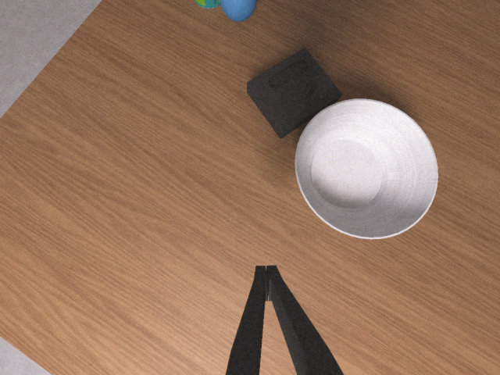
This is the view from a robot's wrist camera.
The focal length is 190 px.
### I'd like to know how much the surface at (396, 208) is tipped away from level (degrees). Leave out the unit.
53

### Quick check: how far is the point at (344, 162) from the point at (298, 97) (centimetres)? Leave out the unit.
11.2

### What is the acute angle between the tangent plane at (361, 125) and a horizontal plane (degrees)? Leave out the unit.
51

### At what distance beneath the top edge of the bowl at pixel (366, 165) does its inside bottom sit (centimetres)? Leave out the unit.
4.5

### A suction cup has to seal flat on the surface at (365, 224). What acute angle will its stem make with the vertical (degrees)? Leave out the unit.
53

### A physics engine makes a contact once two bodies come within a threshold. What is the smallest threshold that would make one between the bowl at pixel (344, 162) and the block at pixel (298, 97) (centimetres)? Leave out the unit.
2.2

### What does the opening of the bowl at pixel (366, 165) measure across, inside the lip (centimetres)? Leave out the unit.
16.6

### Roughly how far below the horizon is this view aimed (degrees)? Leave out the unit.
82

